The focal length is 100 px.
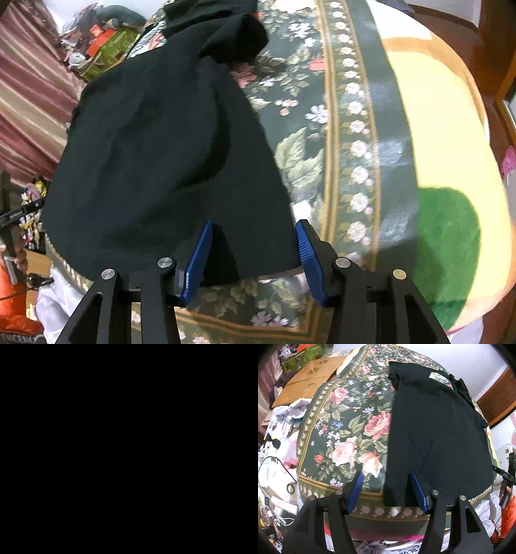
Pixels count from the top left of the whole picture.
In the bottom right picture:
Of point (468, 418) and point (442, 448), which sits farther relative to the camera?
point (468, 418)

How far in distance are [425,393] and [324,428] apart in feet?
0.74

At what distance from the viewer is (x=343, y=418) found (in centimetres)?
19.2

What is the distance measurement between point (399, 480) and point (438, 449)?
0.07 metres

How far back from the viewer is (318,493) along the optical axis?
0.12 metres

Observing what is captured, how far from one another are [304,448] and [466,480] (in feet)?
0.99

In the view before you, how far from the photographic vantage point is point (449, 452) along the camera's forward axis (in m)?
0.13

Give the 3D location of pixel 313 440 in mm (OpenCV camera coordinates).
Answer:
(-150, -16, 161)

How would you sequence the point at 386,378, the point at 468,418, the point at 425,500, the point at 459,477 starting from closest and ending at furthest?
the point at 425,500 < the point at 459,477 < the point at 468,418 < the point at 386,378

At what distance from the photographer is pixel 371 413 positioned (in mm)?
188

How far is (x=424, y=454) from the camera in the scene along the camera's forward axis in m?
0.13

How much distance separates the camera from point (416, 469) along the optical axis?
11.9 cm

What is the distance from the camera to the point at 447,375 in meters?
0.29

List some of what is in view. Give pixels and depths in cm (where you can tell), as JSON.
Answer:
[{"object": "black T-shirt", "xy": [435, 428], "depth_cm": 14.6}, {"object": "wooden board", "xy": [309, 379]}, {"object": "orange sleeve", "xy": [507, 505]}, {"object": "floral bedspread", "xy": [348, 434], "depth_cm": 17.3}]

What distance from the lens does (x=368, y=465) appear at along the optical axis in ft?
0.42

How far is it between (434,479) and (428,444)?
0.162ft

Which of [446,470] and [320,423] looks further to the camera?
[320,423]

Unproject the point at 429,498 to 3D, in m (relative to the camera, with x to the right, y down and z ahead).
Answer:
(0.033, 0.040, 0.068)
